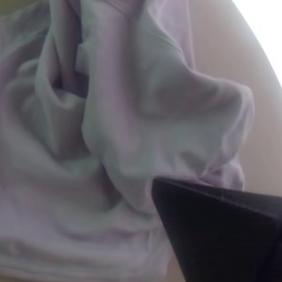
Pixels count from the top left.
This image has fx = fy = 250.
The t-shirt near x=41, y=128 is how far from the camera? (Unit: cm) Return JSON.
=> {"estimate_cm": 20.2}
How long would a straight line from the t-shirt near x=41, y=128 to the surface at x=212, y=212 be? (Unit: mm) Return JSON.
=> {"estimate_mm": 171}
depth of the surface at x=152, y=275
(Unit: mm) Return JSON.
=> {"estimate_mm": 224}
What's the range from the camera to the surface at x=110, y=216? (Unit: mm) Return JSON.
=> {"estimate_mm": 216}
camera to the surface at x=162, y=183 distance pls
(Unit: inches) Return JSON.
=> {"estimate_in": 4.1}
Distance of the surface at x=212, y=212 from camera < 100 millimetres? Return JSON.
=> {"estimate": true}
